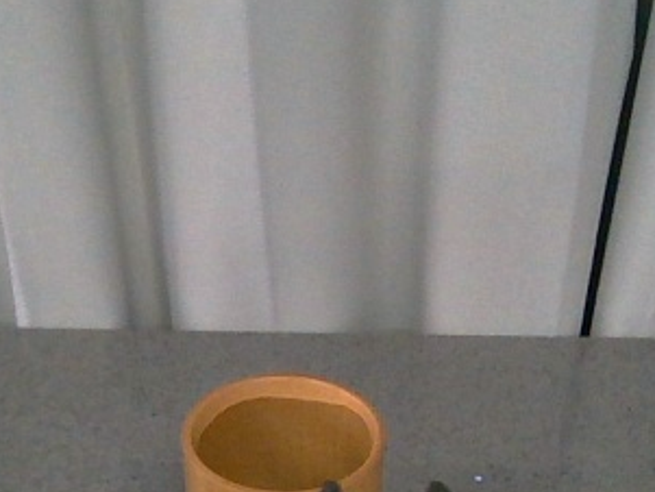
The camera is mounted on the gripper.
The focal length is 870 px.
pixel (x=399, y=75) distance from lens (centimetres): 59
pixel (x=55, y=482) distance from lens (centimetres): 50
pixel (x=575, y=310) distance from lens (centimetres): 65
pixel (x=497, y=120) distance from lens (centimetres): 58
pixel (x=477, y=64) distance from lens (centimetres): 56
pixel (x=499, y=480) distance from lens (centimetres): 51
